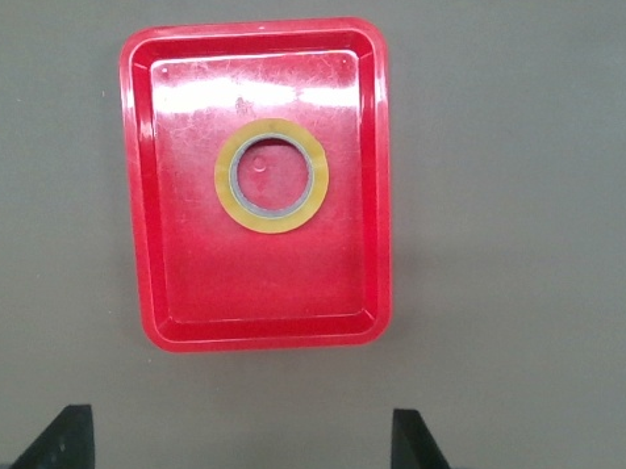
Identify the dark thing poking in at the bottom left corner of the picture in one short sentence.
It is the tip of a gripper finger.
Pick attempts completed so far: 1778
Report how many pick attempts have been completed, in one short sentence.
1778 pick attempts have been completed.
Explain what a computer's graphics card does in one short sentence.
A graphics card processes and renders images for display on a screen.
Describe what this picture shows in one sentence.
A roll of yellowish tape lies in a red rectangular tray on a grey surface, with two dark gripper tips at the bottom edge.
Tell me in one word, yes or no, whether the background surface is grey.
Yes
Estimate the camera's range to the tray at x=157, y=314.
536 mm
